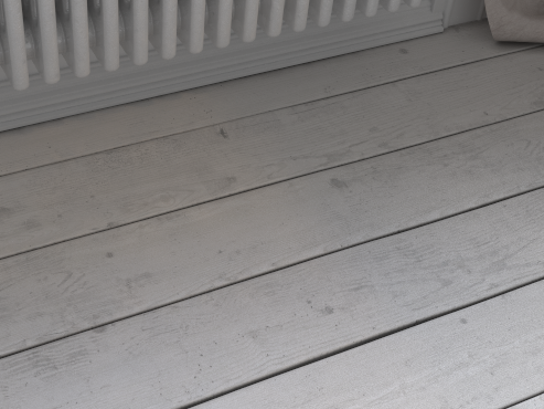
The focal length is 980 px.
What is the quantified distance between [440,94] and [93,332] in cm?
83

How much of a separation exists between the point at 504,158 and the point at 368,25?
395 millimetres

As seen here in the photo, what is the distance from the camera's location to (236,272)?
1434mm

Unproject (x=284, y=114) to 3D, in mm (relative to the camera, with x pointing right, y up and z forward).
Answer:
(21, 157, 1726)

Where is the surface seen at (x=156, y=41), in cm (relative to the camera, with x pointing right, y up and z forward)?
(-18, 26, 157)

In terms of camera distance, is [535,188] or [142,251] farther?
[535,188]

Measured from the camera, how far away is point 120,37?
1.54m

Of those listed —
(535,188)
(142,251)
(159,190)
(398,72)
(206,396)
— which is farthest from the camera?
(398,72)

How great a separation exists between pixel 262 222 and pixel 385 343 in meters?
0.29

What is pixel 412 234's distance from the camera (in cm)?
153

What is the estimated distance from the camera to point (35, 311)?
1.34m

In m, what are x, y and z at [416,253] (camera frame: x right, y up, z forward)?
(0.22, -0.08, 1.50)

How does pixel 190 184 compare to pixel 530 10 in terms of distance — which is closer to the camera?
pixel 190 184

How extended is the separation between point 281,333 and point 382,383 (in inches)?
6.1

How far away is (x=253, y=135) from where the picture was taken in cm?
167

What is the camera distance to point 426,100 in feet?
5.91

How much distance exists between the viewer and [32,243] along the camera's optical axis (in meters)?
1.44

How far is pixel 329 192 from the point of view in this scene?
158 cm

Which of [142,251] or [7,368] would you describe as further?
[142,251]

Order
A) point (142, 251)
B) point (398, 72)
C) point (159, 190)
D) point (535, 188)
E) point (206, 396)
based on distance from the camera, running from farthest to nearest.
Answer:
point (398, 72) > point (535, 188) > point (159, 190) > point (142, 251) > point (206, 396)

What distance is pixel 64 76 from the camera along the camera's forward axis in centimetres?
165

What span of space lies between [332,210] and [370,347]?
28cm

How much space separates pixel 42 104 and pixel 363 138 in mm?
544
